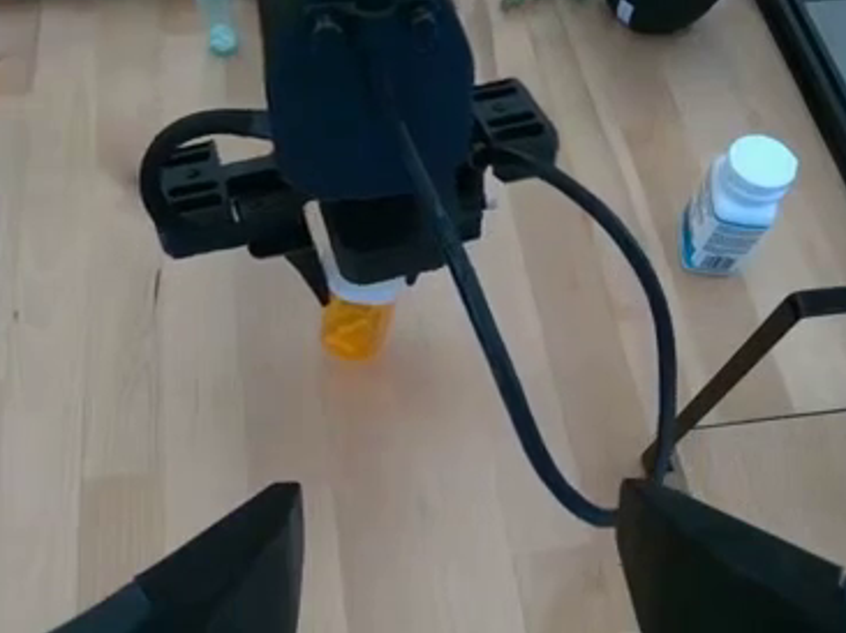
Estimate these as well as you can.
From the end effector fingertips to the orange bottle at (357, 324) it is 31.3 cm.
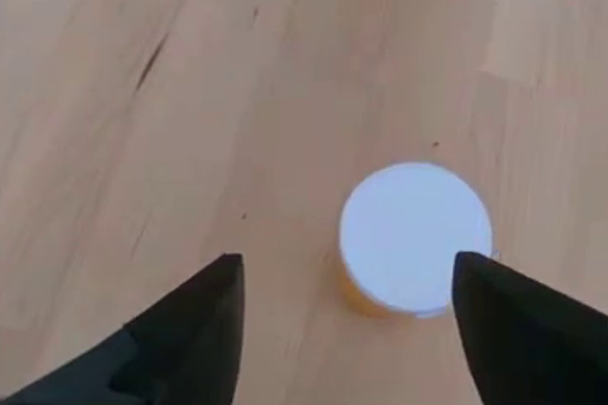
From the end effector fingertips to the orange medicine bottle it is 5.6 cm.
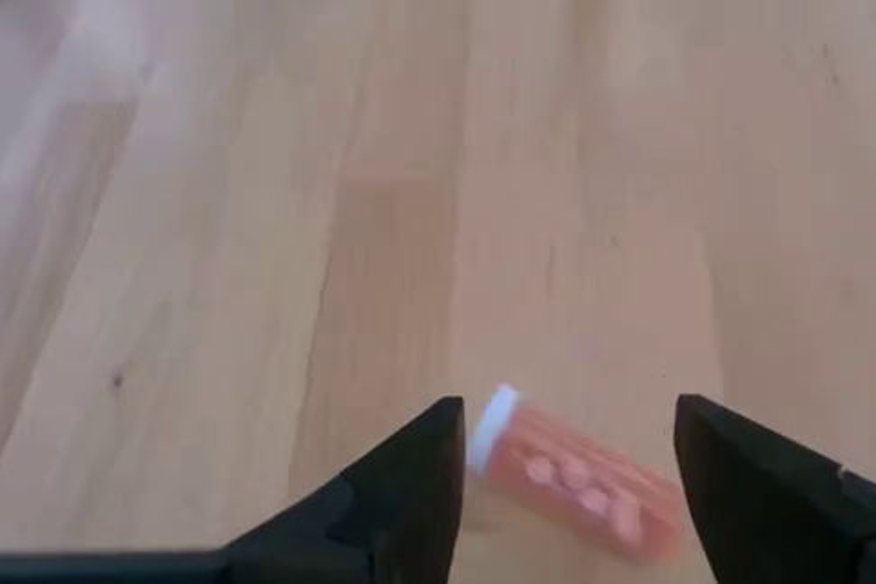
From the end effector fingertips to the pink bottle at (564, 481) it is 8.2 cm.
